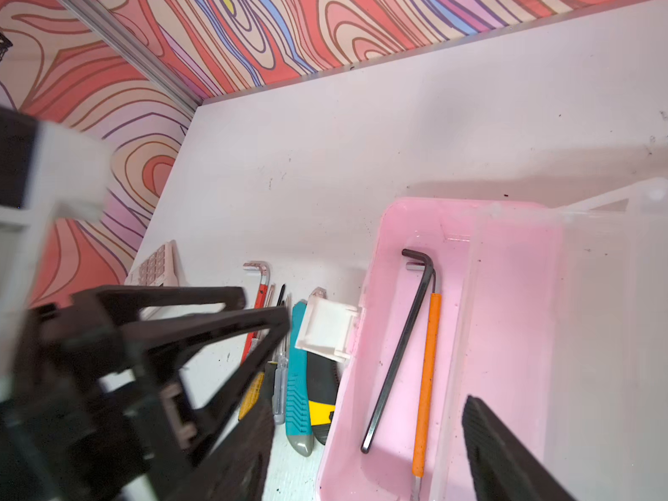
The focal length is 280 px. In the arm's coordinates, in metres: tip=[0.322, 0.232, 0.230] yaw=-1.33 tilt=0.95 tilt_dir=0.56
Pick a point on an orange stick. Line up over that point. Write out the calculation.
Orange stick: at (423, 421)
Where the gripper would land: (448, 394)
Offset right in the picture ≈ -0.027 m
Offset up in the picture ≈ -0.022 m
Picture right, in the arm's axes = (cos(yaw), sin(yaw)) = (cos(-1.33), sin(-1.33)) = (0.238, -0.971)
Picture up, in the arm's axes = (-sin(yaw), cos(yaw)) = (0.971, 0.238)
Move = offset right × picture right + offset up × picture up = -0.027 × (0.238, -0.971) + (-0.022) × (0.971, 0.238) = (-0.028, 0.021) m
Target = tip + move = (0.322, 0.232) + (-0.028, 0.021) = (0.294, 0.253) m
Length of the move = √((-0.028)² + 0.021²) = 0.035 m
Lined up already (within 0.02 m)? 0.035 ≥ 0.02, so no
